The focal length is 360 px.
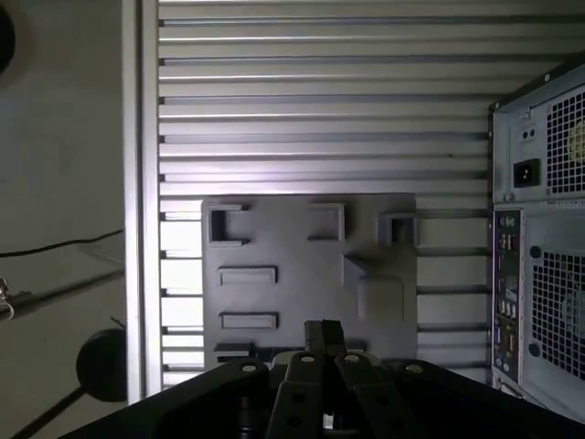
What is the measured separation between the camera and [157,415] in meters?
0.086

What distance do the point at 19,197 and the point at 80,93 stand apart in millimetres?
392

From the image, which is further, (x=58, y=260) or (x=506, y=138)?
(x=58, y=260)

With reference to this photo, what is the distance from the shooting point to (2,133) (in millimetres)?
1161

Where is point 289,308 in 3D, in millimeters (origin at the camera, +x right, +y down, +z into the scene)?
(-4, 86, 364)

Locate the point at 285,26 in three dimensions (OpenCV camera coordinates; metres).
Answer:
(-0.008, -0.200, 0.366)

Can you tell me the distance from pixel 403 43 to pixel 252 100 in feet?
0.536

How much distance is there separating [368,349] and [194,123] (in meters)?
0.291

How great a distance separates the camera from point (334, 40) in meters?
0.365

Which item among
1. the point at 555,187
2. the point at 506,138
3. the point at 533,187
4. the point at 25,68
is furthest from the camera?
the point at 25,68

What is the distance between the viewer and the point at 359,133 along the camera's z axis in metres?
0.367

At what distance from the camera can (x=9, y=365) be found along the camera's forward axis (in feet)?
3.846

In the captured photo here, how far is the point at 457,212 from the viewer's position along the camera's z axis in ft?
1.206

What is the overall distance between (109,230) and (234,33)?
3.239 ft

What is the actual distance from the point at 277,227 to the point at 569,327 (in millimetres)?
252

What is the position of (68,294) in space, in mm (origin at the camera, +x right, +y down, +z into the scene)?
(-354, 111, 562)

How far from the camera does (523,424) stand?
3.30 inches

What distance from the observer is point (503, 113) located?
13.92 inches

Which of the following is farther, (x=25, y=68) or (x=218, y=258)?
(x=25, y=68)

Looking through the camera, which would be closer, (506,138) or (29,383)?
(506,138)

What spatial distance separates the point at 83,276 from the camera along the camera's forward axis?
116.8 cm

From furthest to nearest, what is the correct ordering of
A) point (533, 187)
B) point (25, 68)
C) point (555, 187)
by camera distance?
point (25, 68) > point (533, 187) > point (555, 187)

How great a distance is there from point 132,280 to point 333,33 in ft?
1.067
